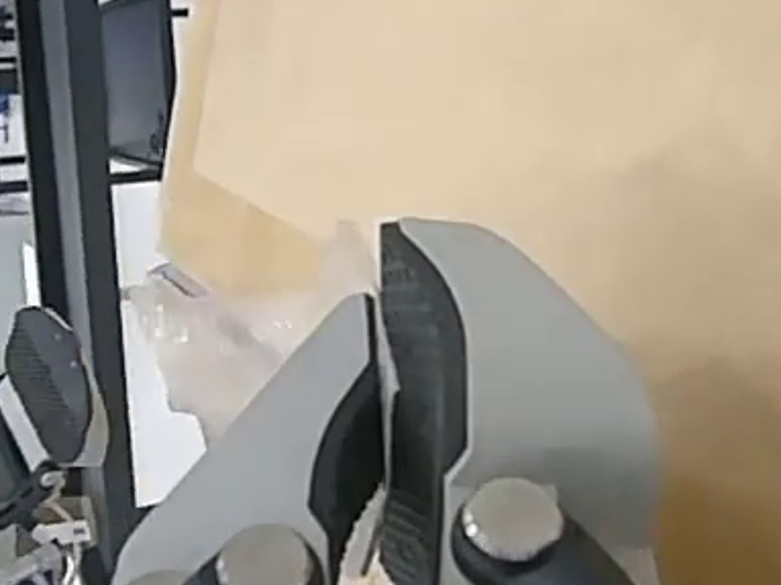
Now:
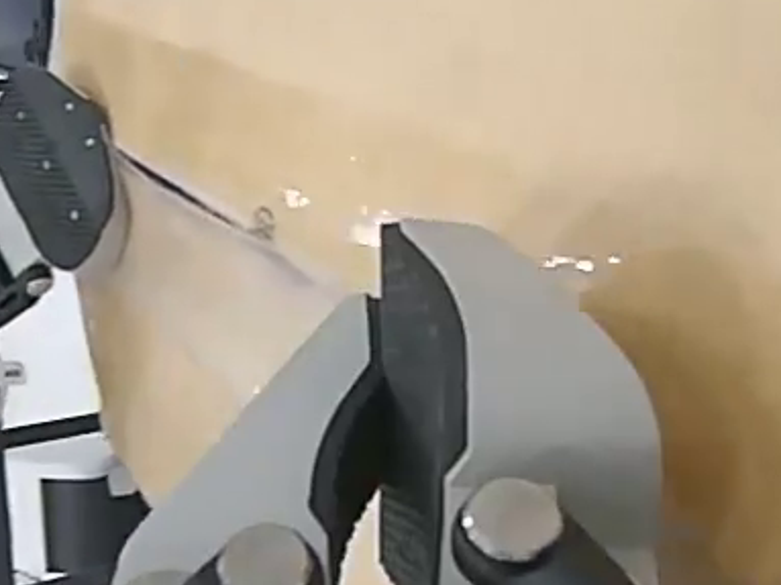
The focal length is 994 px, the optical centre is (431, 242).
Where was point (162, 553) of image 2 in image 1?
on the gripper
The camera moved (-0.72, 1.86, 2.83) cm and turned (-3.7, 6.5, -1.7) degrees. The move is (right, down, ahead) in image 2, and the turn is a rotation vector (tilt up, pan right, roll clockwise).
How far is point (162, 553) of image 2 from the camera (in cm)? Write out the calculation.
In image 1: it moves with the camera, so can't triangulate
Estimated depth ≈ 8.8 cm
